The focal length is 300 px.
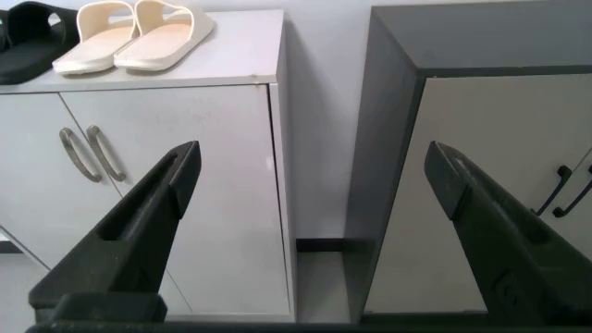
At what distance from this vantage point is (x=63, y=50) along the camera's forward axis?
0.403 meters

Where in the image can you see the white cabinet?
[231,185]

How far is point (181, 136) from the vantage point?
39.6 centimetres

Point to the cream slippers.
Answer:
(134, 33)
